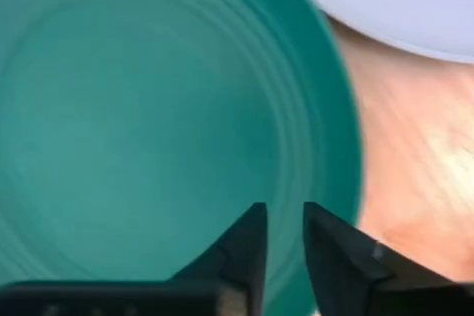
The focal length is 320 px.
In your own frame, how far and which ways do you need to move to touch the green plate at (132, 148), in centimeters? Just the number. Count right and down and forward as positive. [-7.5, -0.1, 6.8]
